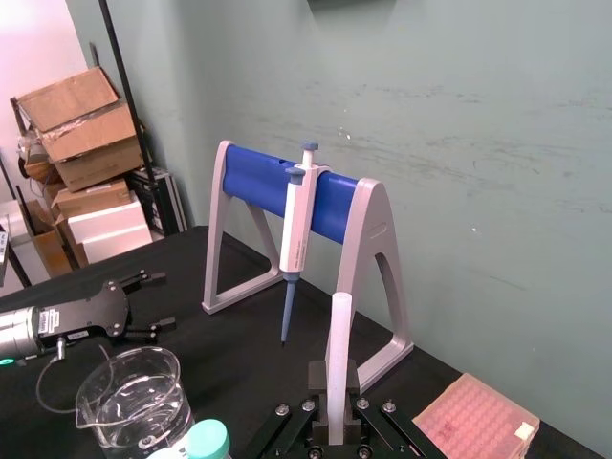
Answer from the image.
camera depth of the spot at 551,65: 0.523 metres.
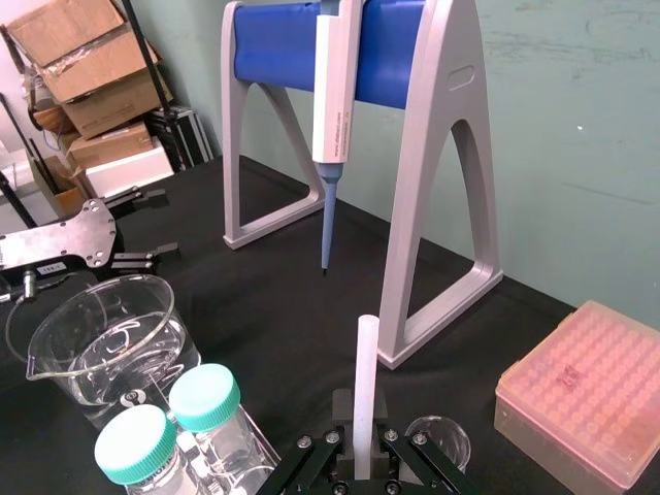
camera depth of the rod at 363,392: 0.147 metres.
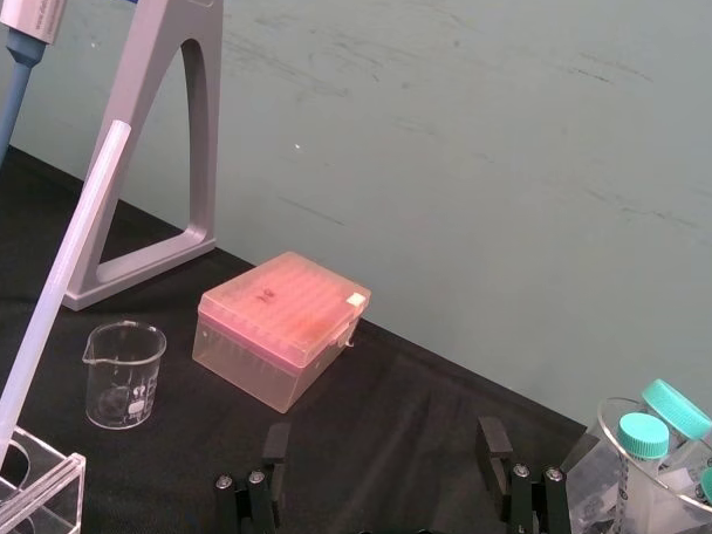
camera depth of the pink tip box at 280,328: 0.295 metres.
